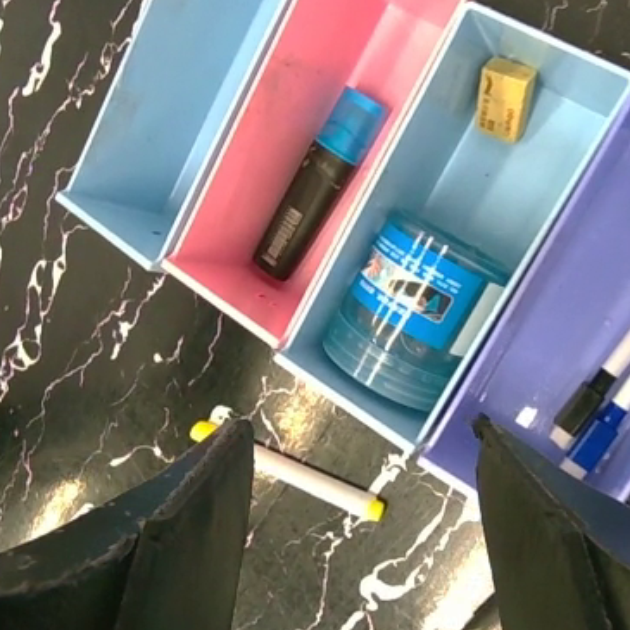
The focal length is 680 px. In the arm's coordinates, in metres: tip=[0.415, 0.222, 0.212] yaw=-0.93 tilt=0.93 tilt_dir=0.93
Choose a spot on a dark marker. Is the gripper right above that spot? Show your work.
Dark marker: at (318, 189)
Where the gripper would land: (507, 389)
Error right in the image ≈ -0.094 m
Error up in the image ≈ 0.104 m
Image right, in the arm's axes = (cos(yaw), sin(yaw)) = (cos(-0.93), sin(-0.93)) = (0.598, -0.802)
Image up, in the arm's axes = (-sin(yaw), cos(yaw)) = (0.802, 0.598)
Move = error right × image right + error up × image up = -0.094 × (0.598, -0.802) + 0.104 × (0.802, 0.598) = (0.027, 0.138) m
New position = tip + move = (0.415, 0.222) + (0.027, 0.138) = (0.442, 0.360) m
Length of the move = √(0.027² + 0.138²) = 0.141 m
Lined up (within 0.02 m)? 0.141 ≥ 0.02, so no
